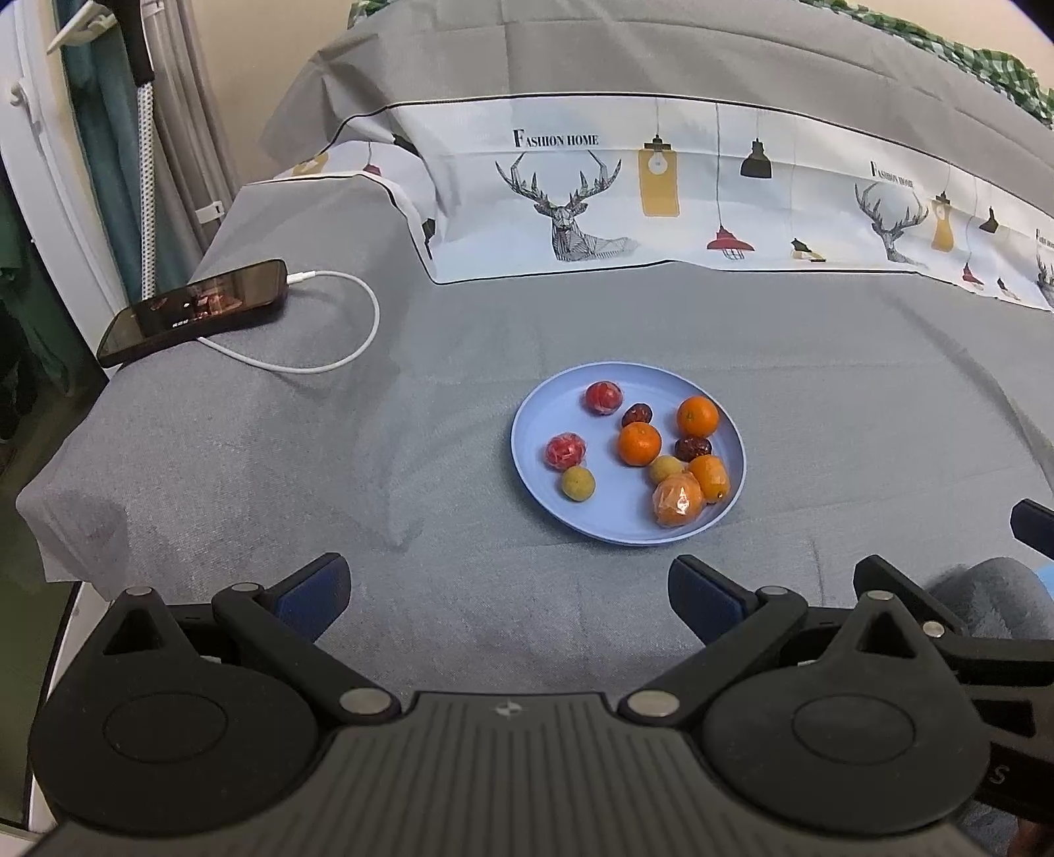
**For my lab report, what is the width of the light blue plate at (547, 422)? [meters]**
0.197 metres.

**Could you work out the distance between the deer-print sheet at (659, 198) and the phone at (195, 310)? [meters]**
0.647 metres.

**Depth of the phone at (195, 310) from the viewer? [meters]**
0.296 metres.

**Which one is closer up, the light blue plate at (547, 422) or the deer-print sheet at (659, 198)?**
The light blue plate.

